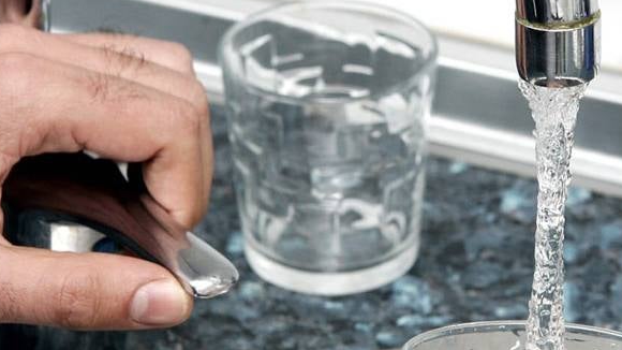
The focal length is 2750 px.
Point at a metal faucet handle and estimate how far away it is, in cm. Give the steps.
Location: (119, 215)
Edges: (18, 163), (237, 279)
Apparent size = √((237 − 18)² + (279 − 163)²) = 248 px
True size ≈ 7.7 cm
Depth = focal length × true size ÷ apparent size = 2750 × 7.7 ÷ 248 = 85.4 cm
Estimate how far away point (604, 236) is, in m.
0.98
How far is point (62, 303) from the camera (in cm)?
83.6
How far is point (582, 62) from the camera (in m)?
0.76
